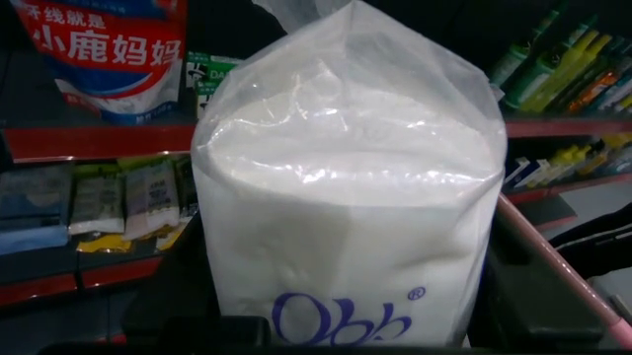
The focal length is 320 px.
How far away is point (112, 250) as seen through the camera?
0.68 metres

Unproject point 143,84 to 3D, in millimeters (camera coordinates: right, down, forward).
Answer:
(-184, -106, 361)

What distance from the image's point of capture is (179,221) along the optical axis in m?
0.68

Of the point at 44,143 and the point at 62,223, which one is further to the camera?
the point at 62,223

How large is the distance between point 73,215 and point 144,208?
0.425ft

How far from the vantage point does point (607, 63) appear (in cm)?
73.6

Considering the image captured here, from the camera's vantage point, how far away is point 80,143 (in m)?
0.38

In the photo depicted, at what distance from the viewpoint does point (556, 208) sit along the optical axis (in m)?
1.65

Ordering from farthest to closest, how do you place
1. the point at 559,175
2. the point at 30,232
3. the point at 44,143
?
the point at 559,175
the point at 30,232
the point at 44,143

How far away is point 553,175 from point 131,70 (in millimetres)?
1337

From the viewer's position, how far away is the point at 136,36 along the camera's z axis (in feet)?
1.08

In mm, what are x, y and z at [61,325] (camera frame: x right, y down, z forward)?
(-674, 397, 894)

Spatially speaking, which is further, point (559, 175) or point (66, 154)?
point (559, 175)

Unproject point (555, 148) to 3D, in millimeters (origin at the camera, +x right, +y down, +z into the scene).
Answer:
(854, -110, 1121)

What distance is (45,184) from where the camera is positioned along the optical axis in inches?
26.12

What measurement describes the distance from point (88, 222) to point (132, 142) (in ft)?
1.22

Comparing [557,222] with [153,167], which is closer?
[153,167]

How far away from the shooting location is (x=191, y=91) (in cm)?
43.2

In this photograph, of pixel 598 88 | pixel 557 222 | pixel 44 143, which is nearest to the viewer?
pixel 44 143

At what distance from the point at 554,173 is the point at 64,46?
138.2 centimetres

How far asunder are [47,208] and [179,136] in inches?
17.08

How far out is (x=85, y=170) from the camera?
71.1cm

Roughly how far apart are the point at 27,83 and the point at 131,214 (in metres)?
0.36
